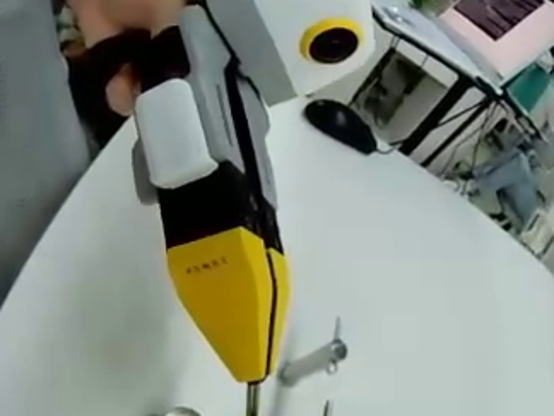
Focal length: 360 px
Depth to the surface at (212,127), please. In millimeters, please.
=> Depth: 105 millimeters.
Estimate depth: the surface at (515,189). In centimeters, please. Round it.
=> It's about 179 centimeters away.
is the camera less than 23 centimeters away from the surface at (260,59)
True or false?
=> True.
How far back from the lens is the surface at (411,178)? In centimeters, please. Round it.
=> It's roughly 52 centimeters from the lens.
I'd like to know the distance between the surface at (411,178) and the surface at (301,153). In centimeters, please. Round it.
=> I'd say 20 centimeters.
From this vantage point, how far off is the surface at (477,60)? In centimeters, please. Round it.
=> The depth is 57 centimeters.
